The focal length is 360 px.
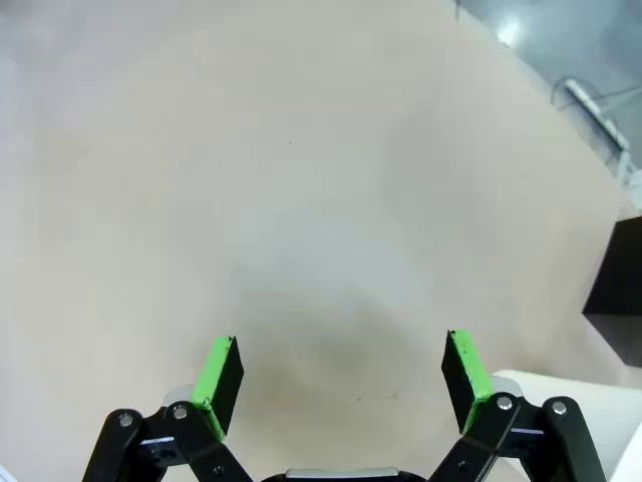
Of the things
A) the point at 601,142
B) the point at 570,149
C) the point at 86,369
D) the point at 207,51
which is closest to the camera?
the point at 86,369

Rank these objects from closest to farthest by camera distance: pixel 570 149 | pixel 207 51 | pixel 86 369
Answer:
pixel 86 369, pixel 207 51, pixel 570 149

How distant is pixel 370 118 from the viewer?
0.27m

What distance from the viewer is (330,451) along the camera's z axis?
0.787 ft

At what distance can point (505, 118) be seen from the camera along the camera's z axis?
0.928ft

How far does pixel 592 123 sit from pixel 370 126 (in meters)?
1.63

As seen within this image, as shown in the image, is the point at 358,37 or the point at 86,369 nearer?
the point at 86,369

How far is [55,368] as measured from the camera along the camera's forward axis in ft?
0.72

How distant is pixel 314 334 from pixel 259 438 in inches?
3.40

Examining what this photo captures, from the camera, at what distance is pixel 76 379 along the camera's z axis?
22.2cm

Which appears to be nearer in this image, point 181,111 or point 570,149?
point 181,111

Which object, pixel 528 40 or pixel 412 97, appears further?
pixel 528 40

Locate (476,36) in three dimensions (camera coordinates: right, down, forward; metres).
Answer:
(0.151, -0.207, 0.290)

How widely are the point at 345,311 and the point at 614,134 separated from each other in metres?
1.80

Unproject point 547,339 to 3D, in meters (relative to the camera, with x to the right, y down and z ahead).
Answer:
(0.196, 0.078, 0.268)

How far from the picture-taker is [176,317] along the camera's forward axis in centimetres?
23.7

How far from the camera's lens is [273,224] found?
0.823ft

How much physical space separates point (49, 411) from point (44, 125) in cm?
23.9

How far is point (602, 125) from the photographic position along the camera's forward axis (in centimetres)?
126.4

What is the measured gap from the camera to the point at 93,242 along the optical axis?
234 mm

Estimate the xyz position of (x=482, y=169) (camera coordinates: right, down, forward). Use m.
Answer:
(0.131, -0.066, 0.274)

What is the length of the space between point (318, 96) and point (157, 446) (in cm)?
25.2

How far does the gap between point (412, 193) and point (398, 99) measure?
7.8 centimetres
